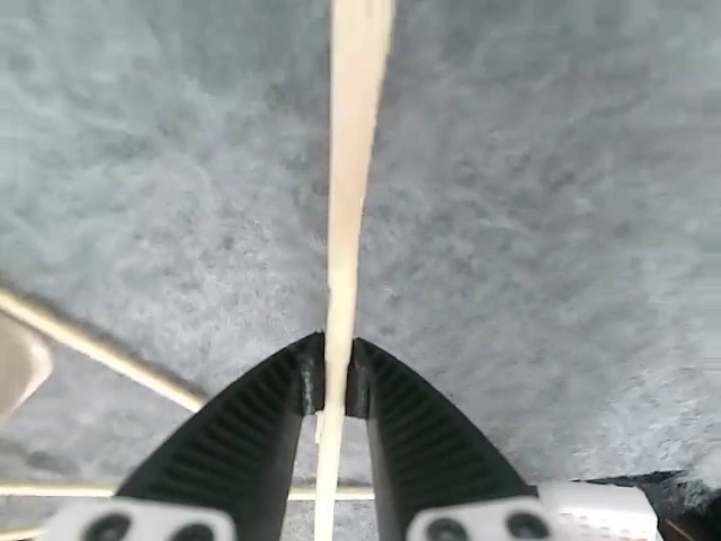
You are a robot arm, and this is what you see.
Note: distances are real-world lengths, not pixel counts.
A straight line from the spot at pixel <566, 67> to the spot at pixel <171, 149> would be 112 millimetres long.
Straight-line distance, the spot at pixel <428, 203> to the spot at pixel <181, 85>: 78 millimetres.
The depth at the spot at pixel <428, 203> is 160 millimetres.
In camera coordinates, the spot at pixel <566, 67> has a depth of 138 millimetres.
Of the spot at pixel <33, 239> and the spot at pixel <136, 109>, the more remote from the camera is the spot at pixel <33, 239>.
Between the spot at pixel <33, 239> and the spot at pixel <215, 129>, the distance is 73 millimetres.
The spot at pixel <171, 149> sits 146 millimetres from the camera.
